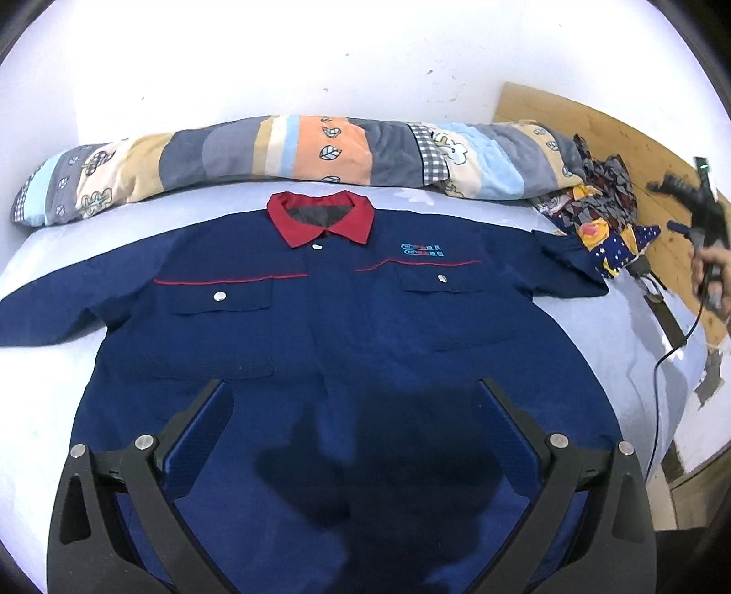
**Question:** What's the z-distance of the rolled quilt located at x=297, y=155 from the camera?
**Answer:** approximately 20.9 inches

**Question:** I need the actual distance from the surface at x=302, y=347 to the navy shirt located at x=347, y=347, not the on-screen one.
**Answer:** approximately 1.7 inches

**Question:** Estimate the distance from the camera to the surface at x=315, y=513.
**Answer:** approximately 5.9 inches

**Question:** Please report the distance between the lens and the surface at x=357, y=374.
**Answer:** approximately 9.4 inches

**Question:** depth of the navy shirt located at x=347, y=347
**Answer:** approximately 10.2 inches

